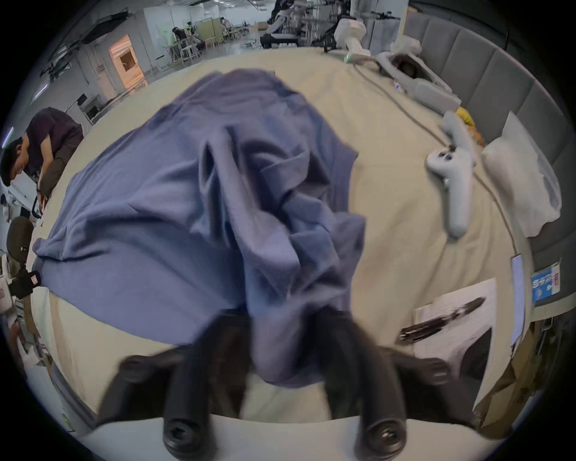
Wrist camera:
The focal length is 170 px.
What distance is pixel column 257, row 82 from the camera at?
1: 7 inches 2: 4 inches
1
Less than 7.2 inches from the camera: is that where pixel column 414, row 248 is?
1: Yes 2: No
1
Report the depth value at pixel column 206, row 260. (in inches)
5 inches.
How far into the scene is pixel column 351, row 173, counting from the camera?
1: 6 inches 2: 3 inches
1
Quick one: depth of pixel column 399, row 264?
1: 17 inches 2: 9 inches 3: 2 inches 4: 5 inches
4
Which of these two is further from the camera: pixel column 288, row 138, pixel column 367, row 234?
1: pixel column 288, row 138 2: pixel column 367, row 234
1
